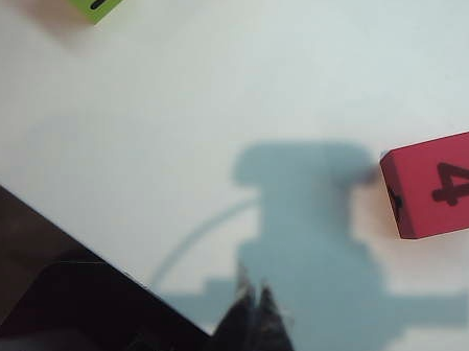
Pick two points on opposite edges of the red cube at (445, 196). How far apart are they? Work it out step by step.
Actual size ~ 4.9 cm
Edges: (432, 140), (454, 230)
Size in the image = sqrt((454 - 432)**2 + (230 - 140)**2) = 93 px
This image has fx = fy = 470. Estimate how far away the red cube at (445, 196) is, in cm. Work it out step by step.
Distance = focal length * actual size / size in the image = 470 * 4.9 / 93 = 24.8 cm
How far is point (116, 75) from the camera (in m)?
0.330
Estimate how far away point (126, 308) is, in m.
0.797
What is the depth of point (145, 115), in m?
0.323
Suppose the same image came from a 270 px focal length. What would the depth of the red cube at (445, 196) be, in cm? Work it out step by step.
Distance = focal length * actual size / size in the image = 270 * 4.9 / 93 = 14.2 cm
